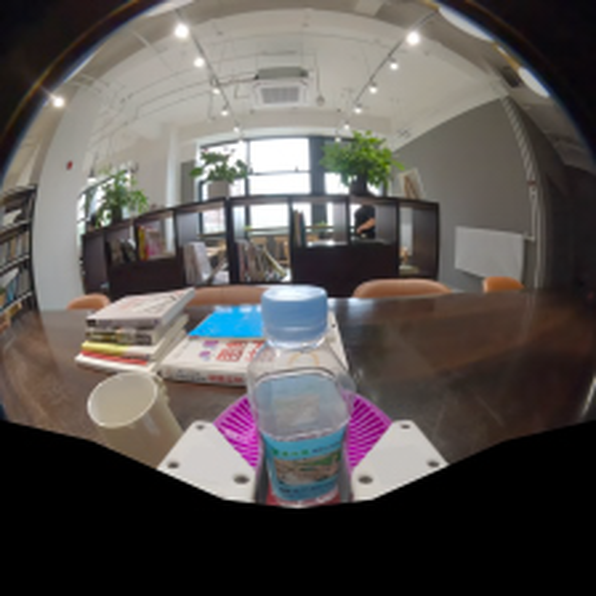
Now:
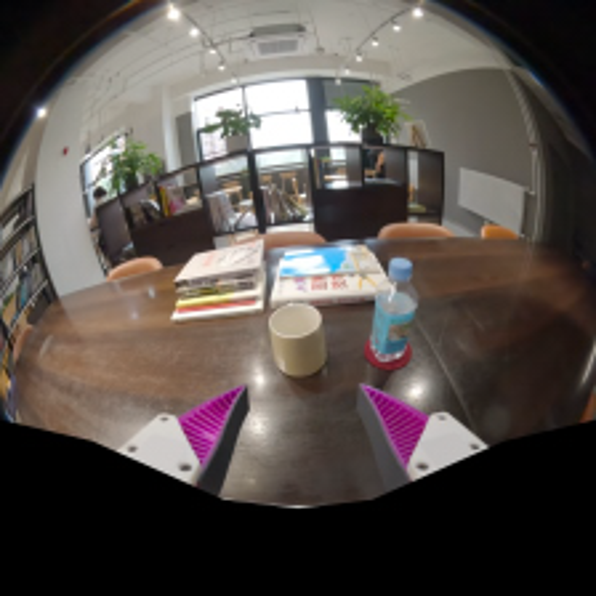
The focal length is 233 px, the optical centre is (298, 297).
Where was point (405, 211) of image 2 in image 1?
[396, 273]
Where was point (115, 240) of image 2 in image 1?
[95, 275]
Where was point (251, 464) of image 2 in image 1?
out of view
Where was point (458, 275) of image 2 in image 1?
[460, 340]
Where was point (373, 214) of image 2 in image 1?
[359, 276]
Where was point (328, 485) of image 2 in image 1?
out of view
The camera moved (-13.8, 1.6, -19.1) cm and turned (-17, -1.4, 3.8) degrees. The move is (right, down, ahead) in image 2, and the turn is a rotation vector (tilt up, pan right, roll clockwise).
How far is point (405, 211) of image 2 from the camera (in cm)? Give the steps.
In image 1: (396, 273)
Lens distortion: too large to triangulate
Depth by eye ≈ 161.0 cm
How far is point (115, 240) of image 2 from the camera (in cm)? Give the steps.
In image 1: (95, 275)
Lens distortion: too large to triangulate
Depth by eye ≈ 166.7 cm
